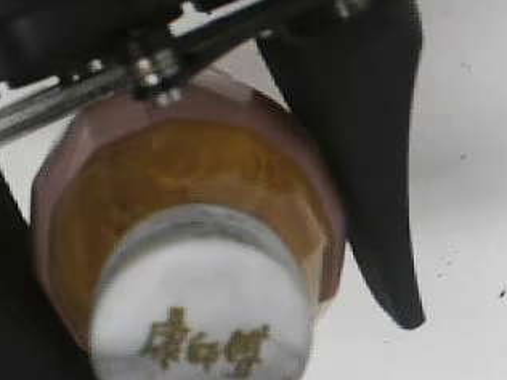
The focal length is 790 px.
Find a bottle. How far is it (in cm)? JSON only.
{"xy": [188, 217], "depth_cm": 10.8}
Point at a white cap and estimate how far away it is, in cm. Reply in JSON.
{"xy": [202, 321], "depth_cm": 10.3}
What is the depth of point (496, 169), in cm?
33.4
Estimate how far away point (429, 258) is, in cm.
33.8
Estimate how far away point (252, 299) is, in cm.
10.4
